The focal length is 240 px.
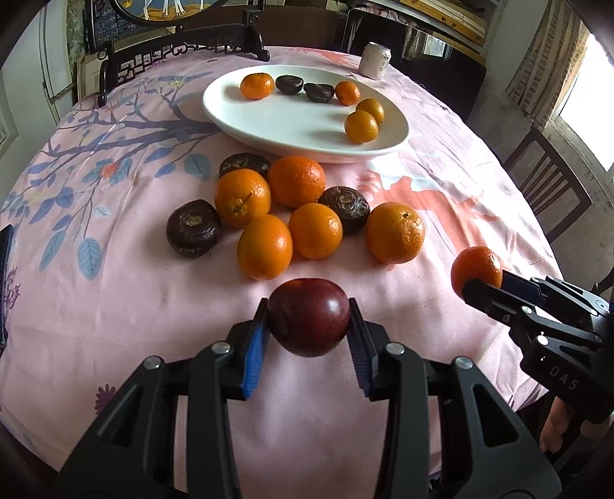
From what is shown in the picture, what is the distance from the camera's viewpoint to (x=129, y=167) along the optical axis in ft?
0.599

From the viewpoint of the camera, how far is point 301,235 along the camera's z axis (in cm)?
14.5

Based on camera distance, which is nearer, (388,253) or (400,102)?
(388,253)

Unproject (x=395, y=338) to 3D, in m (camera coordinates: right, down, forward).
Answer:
(0.059, 0.064, 0.142)

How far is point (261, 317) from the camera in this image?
101 mm

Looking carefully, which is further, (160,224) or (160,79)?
(160,79)

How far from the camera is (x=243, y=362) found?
0.072 metres

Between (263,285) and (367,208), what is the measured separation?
96mm

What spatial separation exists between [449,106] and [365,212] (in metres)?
1.530

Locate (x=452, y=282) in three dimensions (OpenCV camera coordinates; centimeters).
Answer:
(10.2, 2.7, 14.2)

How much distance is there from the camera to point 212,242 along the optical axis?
14.6 centimetres

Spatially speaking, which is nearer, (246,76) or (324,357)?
(324,357)

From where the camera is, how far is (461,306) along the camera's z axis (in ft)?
0.531

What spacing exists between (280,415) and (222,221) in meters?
0.137

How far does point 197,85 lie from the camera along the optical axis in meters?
0.292

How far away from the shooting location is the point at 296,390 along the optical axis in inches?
4.49

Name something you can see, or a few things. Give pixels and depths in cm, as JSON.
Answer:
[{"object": "dark red plum", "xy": [307, 317], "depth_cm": 9.3}, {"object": "white plate", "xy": [304, 134], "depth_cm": 23.7}, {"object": "pink tablecloth", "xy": [115, 307], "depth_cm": 11.7}]

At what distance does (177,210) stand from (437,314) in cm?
20.7
